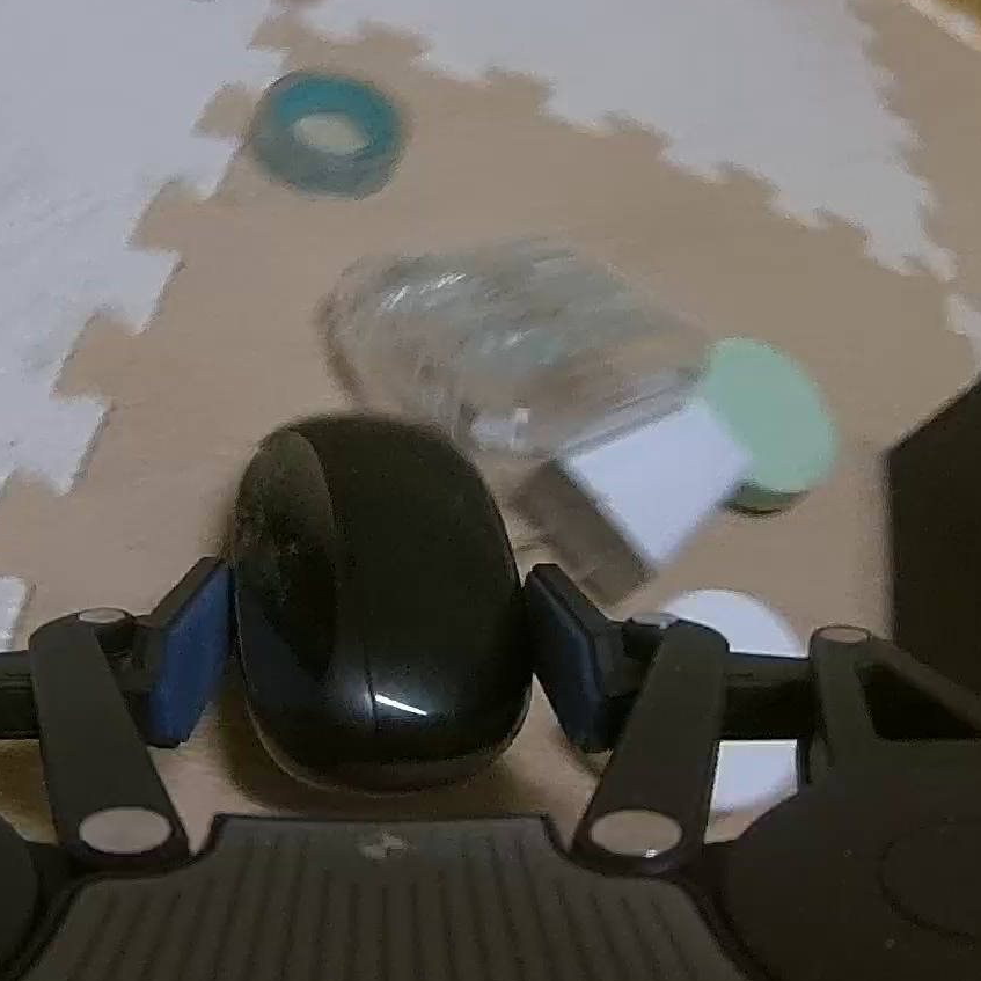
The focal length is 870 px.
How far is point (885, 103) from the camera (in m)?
0.375
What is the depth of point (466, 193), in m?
0.256
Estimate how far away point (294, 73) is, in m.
0.247
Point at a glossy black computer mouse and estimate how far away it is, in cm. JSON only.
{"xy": [379, 607], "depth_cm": 13.1}
